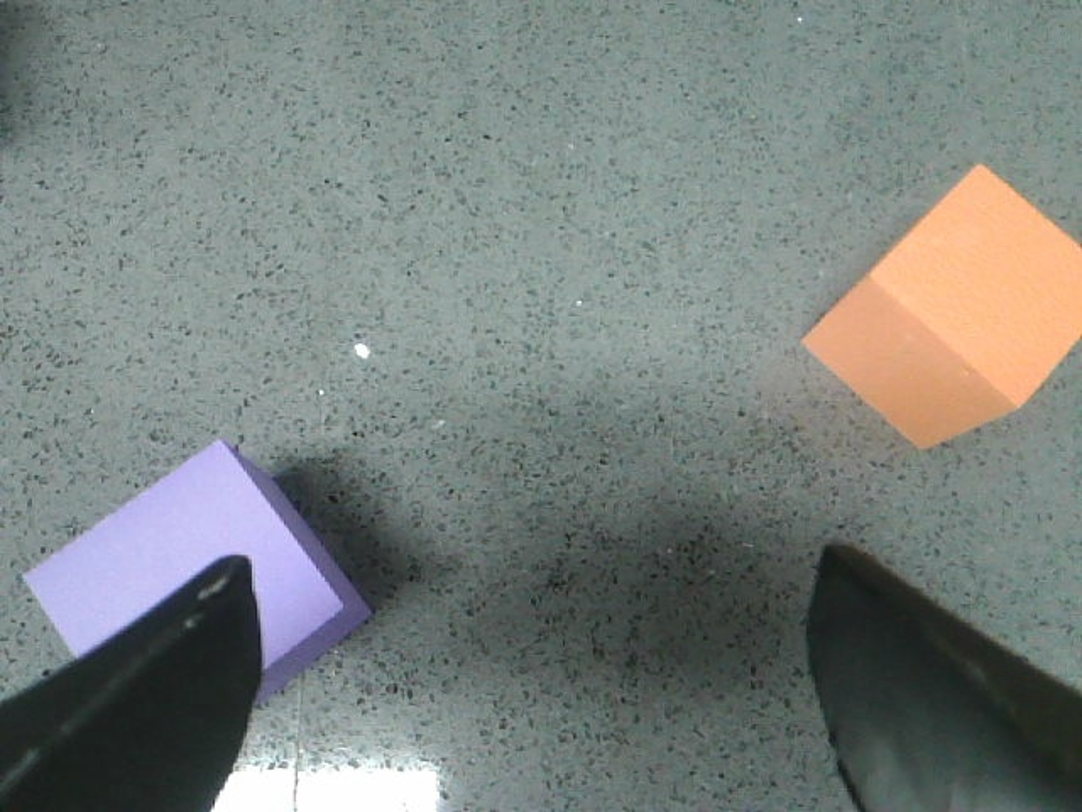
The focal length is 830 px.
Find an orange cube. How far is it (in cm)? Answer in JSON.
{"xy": [964, 317], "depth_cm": 26.1}
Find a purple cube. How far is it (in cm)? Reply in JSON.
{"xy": [215, 508], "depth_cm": 23.0}
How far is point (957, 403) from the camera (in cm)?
27.4
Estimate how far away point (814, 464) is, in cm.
30.7
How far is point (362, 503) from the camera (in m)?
0.292
